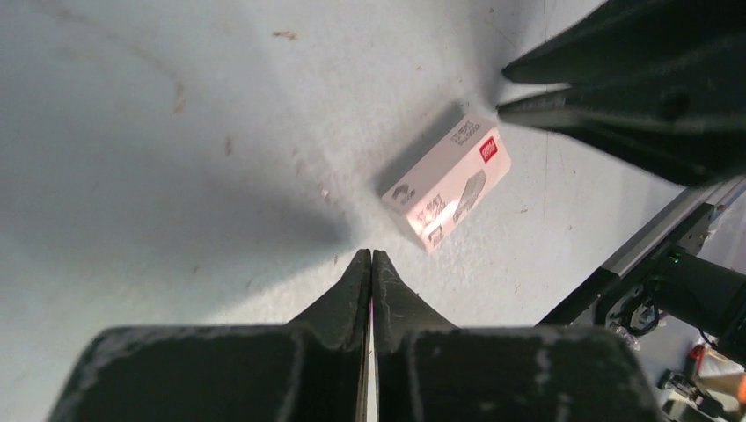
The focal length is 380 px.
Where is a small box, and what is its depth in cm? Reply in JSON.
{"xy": [449, 180], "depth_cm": 14.8}
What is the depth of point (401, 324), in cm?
7.7
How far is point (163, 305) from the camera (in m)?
0.122
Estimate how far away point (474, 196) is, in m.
0.159
